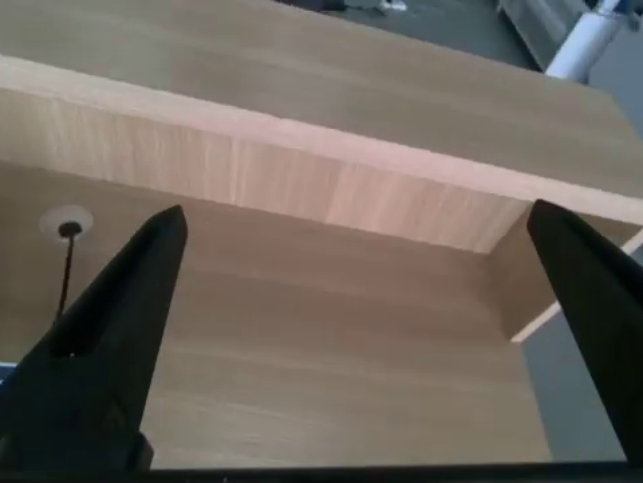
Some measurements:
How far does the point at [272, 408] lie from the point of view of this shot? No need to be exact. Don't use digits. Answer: Forty-two centimetres.
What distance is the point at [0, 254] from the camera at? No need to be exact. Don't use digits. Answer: Forty-five centimetres.
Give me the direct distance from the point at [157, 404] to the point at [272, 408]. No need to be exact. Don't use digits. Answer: Eleven centimetres.
